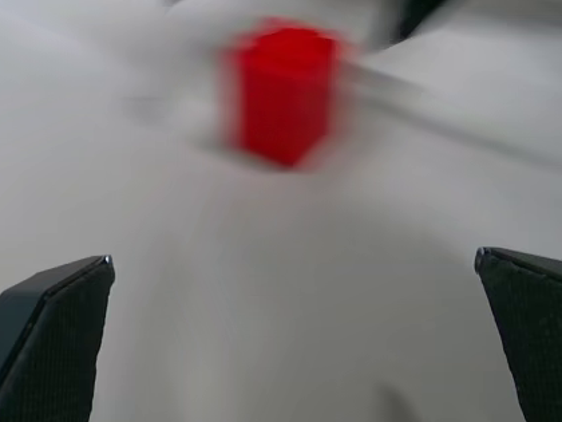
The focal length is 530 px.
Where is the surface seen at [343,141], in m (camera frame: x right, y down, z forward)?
(0.025, -0.028, 0.217)

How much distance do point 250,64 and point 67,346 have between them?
13.0cm

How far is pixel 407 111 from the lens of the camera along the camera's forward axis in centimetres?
23.1

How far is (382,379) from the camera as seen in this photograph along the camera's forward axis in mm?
135

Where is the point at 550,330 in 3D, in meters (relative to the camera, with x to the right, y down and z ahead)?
(0.040, 0.018, 0.079)

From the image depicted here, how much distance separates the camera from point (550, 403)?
0.078 metres

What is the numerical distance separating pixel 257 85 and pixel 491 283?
0.115 metres

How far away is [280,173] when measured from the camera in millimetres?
201

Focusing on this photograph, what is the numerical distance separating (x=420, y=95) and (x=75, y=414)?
204mm

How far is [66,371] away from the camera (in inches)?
2.90

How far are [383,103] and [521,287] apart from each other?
15.8 centimetres

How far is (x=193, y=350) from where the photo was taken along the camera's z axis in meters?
0.139

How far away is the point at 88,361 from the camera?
0.084 m

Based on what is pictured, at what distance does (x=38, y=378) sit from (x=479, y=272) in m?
0.079

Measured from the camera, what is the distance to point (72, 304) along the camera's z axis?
0.257ft

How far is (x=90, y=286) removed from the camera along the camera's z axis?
3.45 inches

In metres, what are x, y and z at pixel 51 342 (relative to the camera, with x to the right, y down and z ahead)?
(-0.031, 0.018, 0.069)
